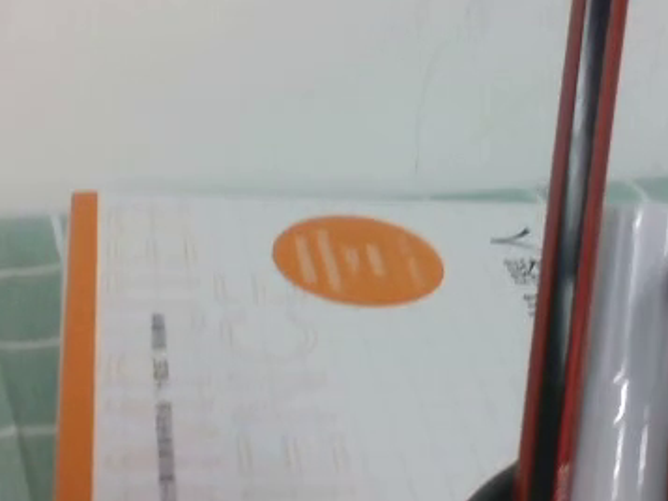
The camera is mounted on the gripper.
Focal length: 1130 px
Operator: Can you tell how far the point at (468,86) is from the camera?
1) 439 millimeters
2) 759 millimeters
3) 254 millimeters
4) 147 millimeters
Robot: 1) 439 millimeters
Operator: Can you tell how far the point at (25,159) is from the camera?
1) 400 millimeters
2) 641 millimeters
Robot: 1) 400 millimeters
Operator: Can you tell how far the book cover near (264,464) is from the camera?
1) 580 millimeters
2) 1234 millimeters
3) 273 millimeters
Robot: 3) 273 millimeters
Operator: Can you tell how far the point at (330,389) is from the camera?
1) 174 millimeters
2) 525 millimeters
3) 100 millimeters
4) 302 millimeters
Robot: 4) 302 millimeters
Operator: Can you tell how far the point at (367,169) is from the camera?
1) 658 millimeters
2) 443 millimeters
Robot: 2) 443 millimeters
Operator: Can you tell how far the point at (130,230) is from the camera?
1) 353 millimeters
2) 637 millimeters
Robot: 1) 353 millimeters
